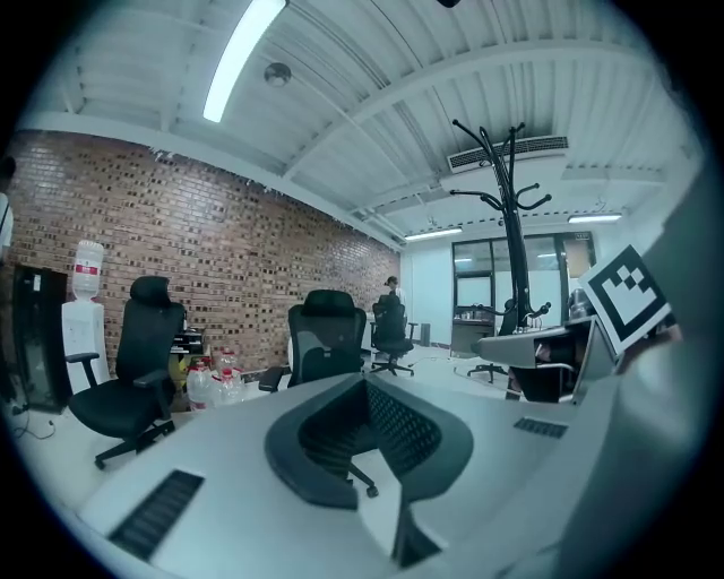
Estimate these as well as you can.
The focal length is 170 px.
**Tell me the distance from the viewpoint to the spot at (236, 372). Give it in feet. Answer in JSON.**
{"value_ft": 4.7}

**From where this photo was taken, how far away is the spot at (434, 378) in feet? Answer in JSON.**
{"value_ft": 10.5}

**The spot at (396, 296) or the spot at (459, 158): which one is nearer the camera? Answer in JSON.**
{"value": "spot at (459, 158)"}

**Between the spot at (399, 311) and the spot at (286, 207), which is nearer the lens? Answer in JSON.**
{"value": "spot at (286, 207)"}

